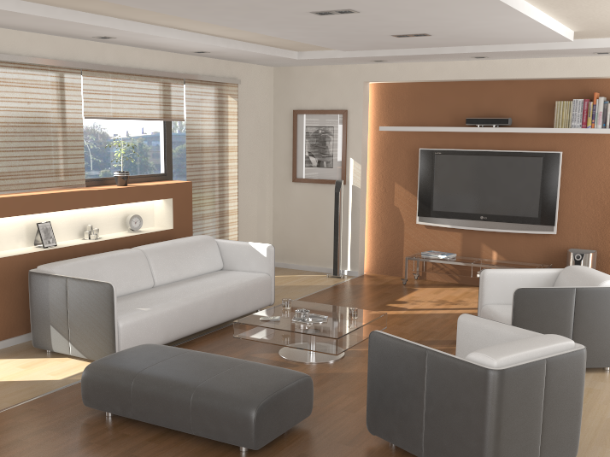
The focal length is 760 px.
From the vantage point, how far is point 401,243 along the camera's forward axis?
30.1 feet

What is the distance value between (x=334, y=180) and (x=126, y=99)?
116 inches

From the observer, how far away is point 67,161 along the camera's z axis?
664 cm

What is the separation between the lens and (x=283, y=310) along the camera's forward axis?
617 cm

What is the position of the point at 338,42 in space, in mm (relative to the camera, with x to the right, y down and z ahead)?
(294, -1622, 6711)

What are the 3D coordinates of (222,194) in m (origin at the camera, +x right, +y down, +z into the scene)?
(-0.95, -0.39, 8.71)

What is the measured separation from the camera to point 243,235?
9.19 metres

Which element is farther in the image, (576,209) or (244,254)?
(576,209)

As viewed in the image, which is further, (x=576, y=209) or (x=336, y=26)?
(x=576, y=209)

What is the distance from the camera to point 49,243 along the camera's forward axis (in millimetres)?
6520

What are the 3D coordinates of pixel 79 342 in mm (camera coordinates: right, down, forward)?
(-1687, 851, 5625)

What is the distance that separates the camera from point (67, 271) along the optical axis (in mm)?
5876

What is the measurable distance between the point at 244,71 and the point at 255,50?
1.30m

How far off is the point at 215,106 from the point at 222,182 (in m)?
0.86

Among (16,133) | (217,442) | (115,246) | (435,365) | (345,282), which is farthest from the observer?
(345,282)

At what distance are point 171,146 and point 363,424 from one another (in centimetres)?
456

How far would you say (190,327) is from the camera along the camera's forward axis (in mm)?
6223

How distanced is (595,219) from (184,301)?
4543 millimetres

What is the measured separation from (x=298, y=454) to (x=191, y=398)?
2.19 ft

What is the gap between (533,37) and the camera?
20.3ft

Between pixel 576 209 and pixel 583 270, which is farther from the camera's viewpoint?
pixel 576 209

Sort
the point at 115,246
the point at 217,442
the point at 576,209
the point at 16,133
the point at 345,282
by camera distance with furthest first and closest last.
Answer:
1. the point at 345,282
2. the point at 576,209
3. the point at 115,246
4. the point at 16,133
5. the point at 217,442

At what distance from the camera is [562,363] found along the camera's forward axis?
3.82 meters
